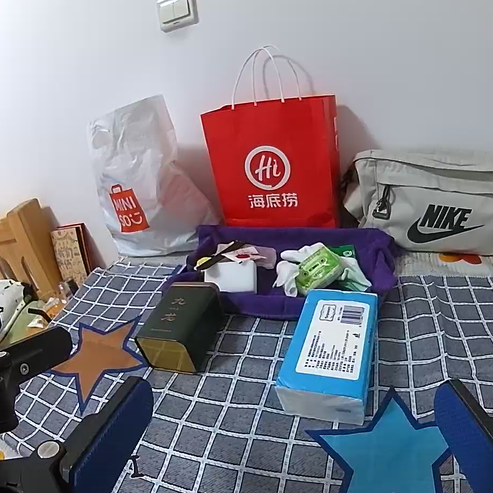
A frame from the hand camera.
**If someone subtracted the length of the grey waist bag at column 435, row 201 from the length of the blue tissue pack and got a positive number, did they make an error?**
yes

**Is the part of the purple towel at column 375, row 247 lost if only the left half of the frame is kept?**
yes

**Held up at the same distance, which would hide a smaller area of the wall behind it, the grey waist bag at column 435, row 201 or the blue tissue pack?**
the blue tissue pack

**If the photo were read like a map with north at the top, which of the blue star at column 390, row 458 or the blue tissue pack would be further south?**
the blue star

